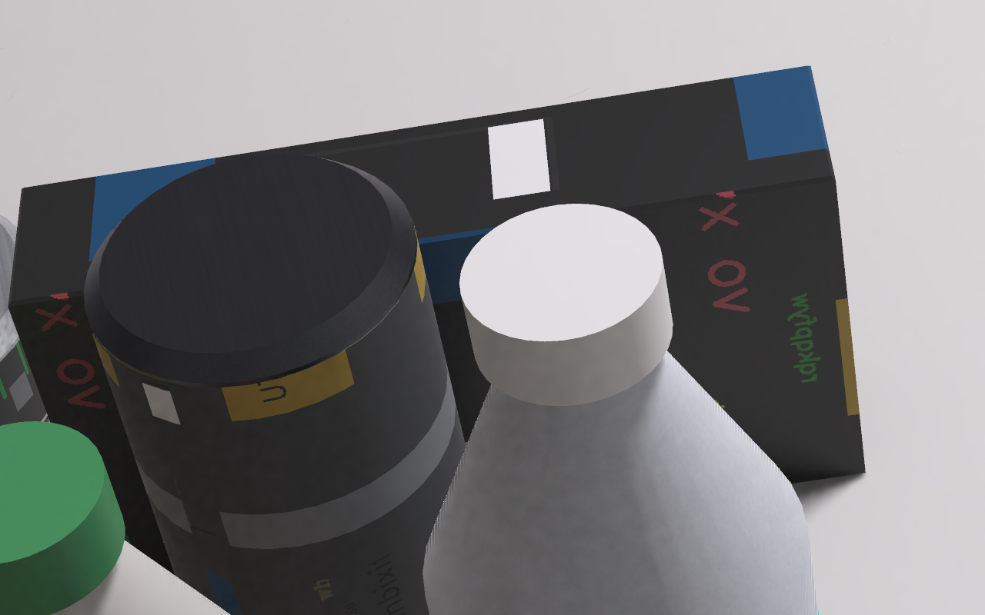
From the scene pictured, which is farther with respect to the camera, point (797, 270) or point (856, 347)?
point (856, 347)

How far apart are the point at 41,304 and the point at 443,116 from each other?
19.5cm

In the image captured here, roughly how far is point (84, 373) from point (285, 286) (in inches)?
3.61

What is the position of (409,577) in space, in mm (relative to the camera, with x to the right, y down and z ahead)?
(-17, 55, 583)

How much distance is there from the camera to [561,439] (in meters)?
0.427

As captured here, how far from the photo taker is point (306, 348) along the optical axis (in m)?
0.538

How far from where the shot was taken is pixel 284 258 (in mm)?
555

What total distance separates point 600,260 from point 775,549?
5.8cm

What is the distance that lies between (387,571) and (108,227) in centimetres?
10.4

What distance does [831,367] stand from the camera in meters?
0.633

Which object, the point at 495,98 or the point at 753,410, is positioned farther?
the point at 495,98

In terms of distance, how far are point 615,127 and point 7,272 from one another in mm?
169

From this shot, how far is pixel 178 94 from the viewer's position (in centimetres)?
80.5

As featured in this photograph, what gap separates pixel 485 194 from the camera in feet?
2.005

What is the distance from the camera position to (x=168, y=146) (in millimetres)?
789

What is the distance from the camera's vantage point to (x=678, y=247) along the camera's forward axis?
0.608 m

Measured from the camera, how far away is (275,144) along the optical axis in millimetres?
782

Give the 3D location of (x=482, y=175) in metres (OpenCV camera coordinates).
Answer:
(-0.002, -0.028, 0.616)

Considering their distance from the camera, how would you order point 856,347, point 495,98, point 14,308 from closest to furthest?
point 14,308, point 856,347, point 495,98

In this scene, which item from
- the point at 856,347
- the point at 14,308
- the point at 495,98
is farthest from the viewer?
the point at 495,98

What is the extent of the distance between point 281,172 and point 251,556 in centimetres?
7.7

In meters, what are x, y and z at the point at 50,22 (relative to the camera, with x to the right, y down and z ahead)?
(-0.129, -0.083, 0.841)
